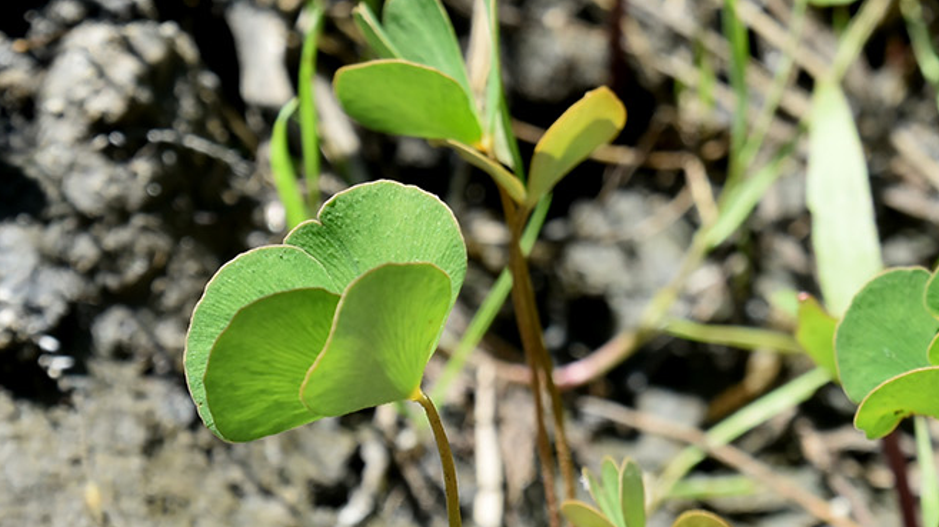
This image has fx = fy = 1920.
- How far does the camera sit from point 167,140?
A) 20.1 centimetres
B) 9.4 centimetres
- A
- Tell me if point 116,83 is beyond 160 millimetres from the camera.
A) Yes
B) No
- A
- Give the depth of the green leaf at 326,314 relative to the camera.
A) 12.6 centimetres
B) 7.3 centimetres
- A
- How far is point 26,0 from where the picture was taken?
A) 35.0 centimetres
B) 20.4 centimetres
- B
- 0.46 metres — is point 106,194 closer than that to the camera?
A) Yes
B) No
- A
